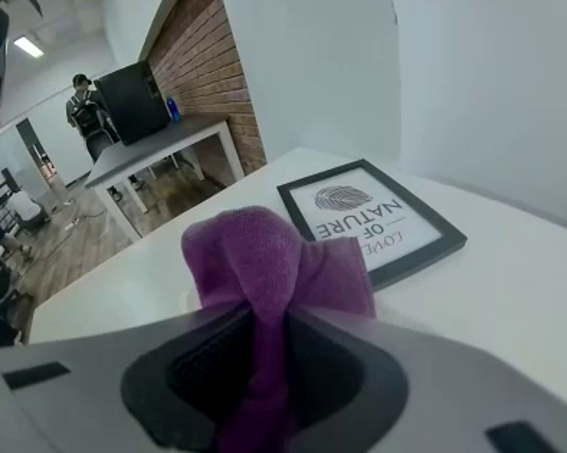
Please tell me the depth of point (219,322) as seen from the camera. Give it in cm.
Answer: 8.4 cm
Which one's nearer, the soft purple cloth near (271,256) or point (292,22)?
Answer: The soft purple cloth near (271,256)
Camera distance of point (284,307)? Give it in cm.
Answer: 10.4 cm
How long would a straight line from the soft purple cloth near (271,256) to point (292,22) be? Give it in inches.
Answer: 16.0 in
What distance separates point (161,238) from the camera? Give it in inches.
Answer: 12.4 in
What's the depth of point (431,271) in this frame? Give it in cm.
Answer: 19.1 cm
